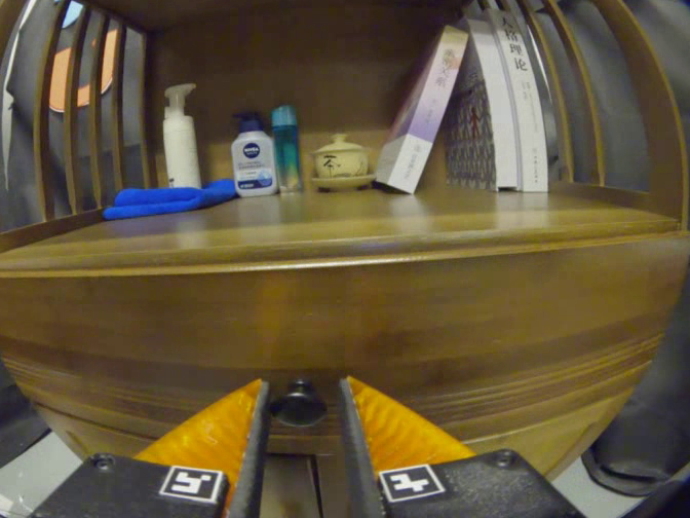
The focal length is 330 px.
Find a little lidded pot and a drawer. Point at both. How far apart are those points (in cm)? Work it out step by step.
Little lidded pot: pixel (341, 159), depth ≈ 38.7 cm
Drawer: pixel (327, 339), depth ≈ 13.3 cm
Offset in the image plane ≈ 17.2 cm
Depth offset = 38.7 - 13.3 = 25.4 cm
Distance = √(offset in the image plane² + depth offset²) = √(17.2² + 25.4²) = 30.7 cm
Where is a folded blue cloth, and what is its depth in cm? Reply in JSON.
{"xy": [167, 200], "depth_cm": 34.9}
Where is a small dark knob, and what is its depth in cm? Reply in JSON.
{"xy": [298, 404], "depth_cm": 12.8}
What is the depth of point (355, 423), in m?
0.100
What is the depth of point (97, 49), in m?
0.292
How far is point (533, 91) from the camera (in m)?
0.252
